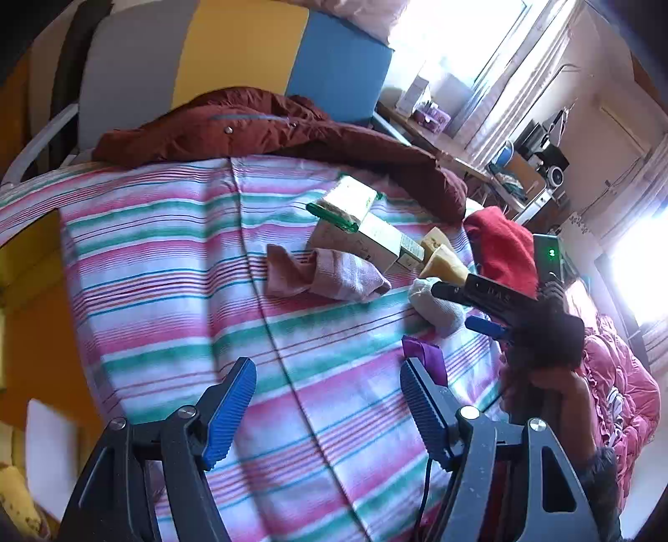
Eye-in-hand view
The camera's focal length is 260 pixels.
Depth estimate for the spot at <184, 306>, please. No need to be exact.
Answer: About 204 millimeters.
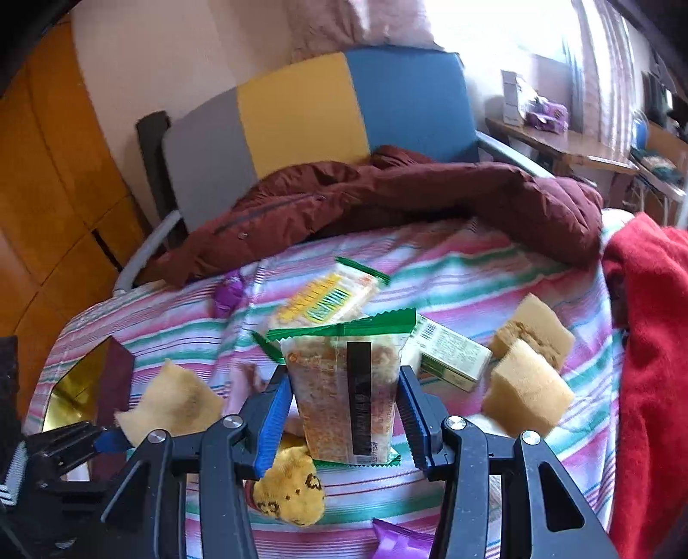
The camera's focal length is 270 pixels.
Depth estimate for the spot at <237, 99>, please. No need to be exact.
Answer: About 642 millimeters.
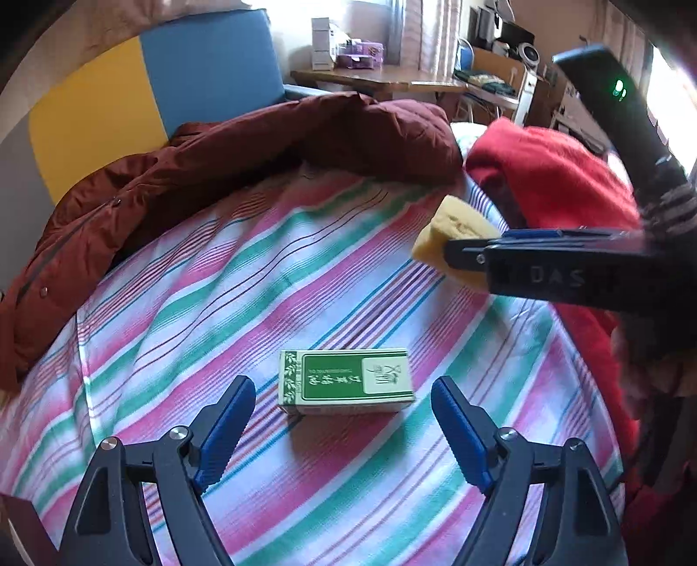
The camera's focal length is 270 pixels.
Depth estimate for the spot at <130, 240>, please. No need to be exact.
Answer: About 212 millimeters.
